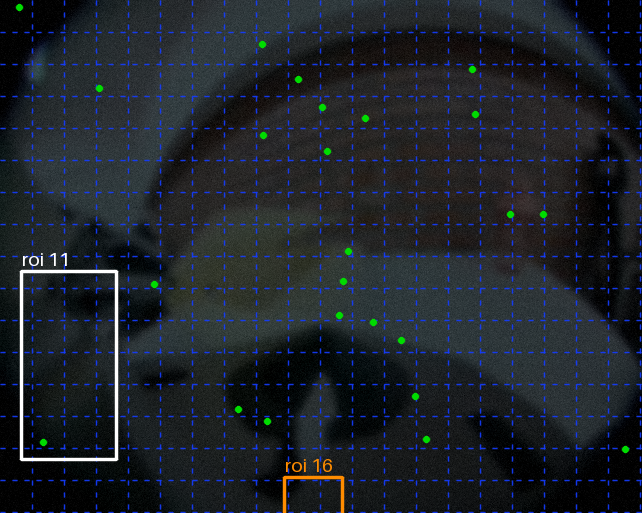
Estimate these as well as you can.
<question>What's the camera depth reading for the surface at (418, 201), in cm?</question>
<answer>34.5cm.</answer>
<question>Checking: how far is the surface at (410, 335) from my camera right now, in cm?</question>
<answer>17.0cm.</answer>
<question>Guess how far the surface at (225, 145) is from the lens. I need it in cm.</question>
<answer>52.3cm.</answer>
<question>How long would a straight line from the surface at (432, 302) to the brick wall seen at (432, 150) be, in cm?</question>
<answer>36.2cm.</answer>
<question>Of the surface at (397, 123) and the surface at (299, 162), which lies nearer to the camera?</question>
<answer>The surface at (397, 123).</answer>
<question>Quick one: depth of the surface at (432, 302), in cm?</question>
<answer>20.8cm.</answer>
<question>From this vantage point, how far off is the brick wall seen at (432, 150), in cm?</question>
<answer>28.8cm.</answer>
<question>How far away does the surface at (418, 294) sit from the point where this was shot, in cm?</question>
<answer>23.7cm.</answer>
